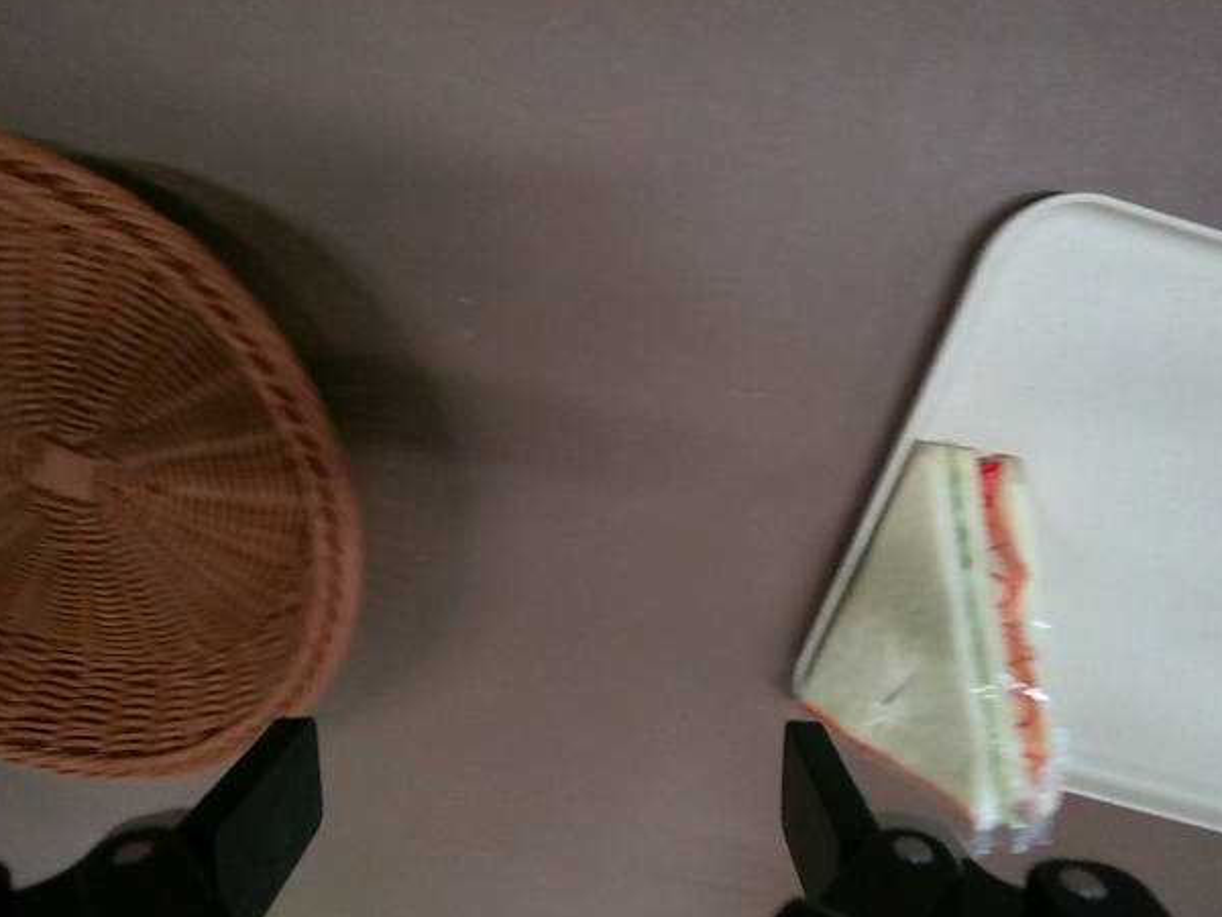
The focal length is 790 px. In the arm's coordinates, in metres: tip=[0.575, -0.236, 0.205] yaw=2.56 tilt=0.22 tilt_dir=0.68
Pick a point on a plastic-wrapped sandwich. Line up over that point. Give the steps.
Plastic-wrapped sandwich: at (925, 673)
Going straight down, the gripper lands at: (617, 425)
Gap right in the image ≈ 0.126 m
Gap up in the image ≈ -0.080 m
Image right, in the arm's axes = (cos(yaw), sin(yaw)) = (cos(2.56), sin(2.56)) = (-0.836, 0.549)
Image up, in the arm's axes = (-sin(yaw), cos(yaw)) = (-0.549, -0.836)
Move = gap right * image right + gap up * image up = 0.126 * (-0.836, 0.549) + (-0.080) * (-0.549, -0.836) = (-0.061, 0.136) m
Goal = tip + move = (0.575, -0.236) + (-0.061, 0.136) = (0.514, -0.100) m
Distance to move = sqrt((-0.061)^2 + 0.136^2) = 0.149 m
Lined up to begin with (within 0.02 m)? 0.149 >= 0.02, so no
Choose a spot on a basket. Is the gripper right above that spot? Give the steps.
Basket: at (159, 545)
Going straight down, the gripper lands at: (617, 425)
Gap right in the image ≈ -0.217 m
Gap up in the image ≈ -0.056 m
Image right, in the arm's axes = (cos(yaw), sin(yaw)) = (cos(2.56), sin(2.56)) = (-0.836, 0.549)
Image up, in the arm's axes = (-sin(yaw), cos(yaw)) = (-0.549, -0.836)
Move = gap right * image right + gap up * image up = -0.217 * (-0.836, 0.549) + (-0.056) * (-0.549, -0.836) = (0.212, -0.072) m
Goal = tip + move = (0.575, -0.236) + (0.212, -0.072) = (0.787, -0.308) m
Distance to move = sqrt(0.212^2 + (-0.072)^2) = 0.224 m
Lined up (within 0.02 m)? 0.224 >= 0.02, so no
